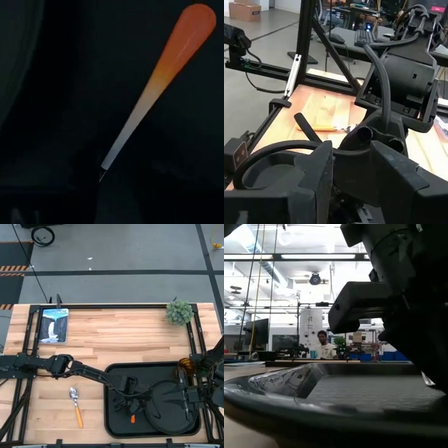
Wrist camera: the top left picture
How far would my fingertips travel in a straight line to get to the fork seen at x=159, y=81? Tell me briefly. Around 1.6 in to the fork seen at x=159, y=81.
